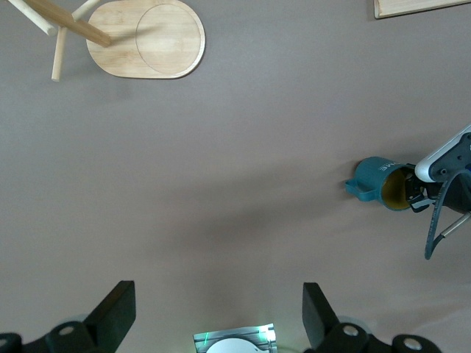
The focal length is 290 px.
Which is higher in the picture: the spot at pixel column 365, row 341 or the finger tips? The finger tips
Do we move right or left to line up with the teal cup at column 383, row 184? Right
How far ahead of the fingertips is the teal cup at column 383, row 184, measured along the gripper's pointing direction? 317 mm
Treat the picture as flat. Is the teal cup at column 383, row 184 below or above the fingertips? Above
